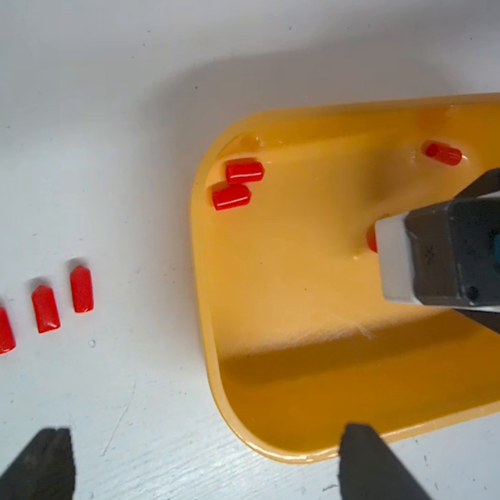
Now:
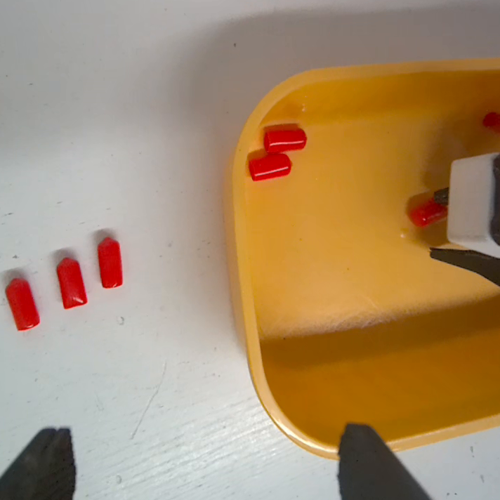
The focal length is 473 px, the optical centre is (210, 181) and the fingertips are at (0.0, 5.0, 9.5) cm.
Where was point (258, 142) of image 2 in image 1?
[219, 175]
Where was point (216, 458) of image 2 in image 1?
[183, 472]
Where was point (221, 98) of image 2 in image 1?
[184, 136]
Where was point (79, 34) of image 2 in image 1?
[53, 80]
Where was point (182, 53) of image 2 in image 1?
[149, 95]
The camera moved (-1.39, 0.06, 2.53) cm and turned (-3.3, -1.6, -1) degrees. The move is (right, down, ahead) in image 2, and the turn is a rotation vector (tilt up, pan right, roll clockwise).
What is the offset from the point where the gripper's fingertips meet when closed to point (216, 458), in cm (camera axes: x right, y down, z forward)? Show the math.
In image 1: (183, 472)
Lens distortion: small
With the camera's turn undone = (183, 472) rotated by (3.3, 1.6, 1) degrees = (192, 435)
Disparity in x = 192 − 216 = -24 px
Pixels from centre = 192 − 210 = -18 px
Depth = (focal length × move right − pixels from centre × move ahead) ÷ disparity = (473 × (-1.39) − (-18) × 2.53) ÷ (-24) = (-657.47 − (-45.54)) ÷ (-24) = -611.93 ÷ (-24) = 25.5 cm
Right of the camera ≈ 0.3 cm
Down from the camera ≈ 14.0 cm
Offset = (right, down, depth) − fingertips = (0.3, 14.0, 25.5) − (0.0, 5.0, 9.5) = (0.3, 9.0, 16.0) cm
Between the fingers? no
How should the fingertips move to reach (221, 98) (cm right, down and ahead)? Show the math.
In image 1: (184, 136)
Lens distortion: small
With the camera's turn undone = (184, 136) rotated by (3.3, 1.6, 1) degrees = (198, 108)
Disparity in x = 198 − 221 = -23 px
Pixels from centre = 198 − 210 = -12 px
Depth = (focal length × move right − pixels from centre × move ahead) ÷ disparity = (473 × (-1.39) − (-12) × 2.53) ÷ (-23) = (-657.47 − (-30.36)) ÷ (-23) = -627.11 ÷ (-23) = 27.3 cm
Right of the camera ≈ 0.6 cm
Down from the camera ≈ -4.5 cm
Offset = (right, down, depth) − fingertips = (0.6, -4.5, 27.3) − (0.0, 5.0, 9.5) = (0.6, -9.5, 17.8) cm
Between the fingers? no
